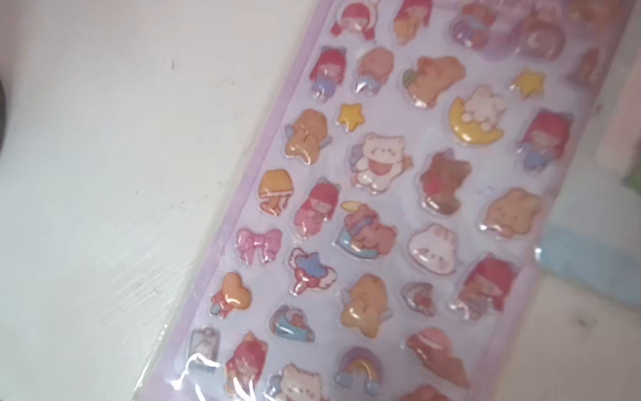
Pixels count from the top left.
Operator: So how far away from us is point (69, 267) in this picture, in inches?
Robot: 6.2 in
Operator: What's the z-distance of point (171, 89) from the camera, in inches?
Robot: 6.5 in
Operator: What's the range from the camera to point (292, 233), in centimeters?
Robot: 14.2 cm
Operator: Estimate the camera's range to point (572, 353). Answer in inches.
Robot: 4.8 in
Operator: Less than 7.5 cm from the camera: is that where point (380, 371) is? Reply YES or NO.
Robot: NO
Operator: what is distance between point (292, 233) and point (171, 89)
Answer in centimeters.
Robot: 7.6 cm
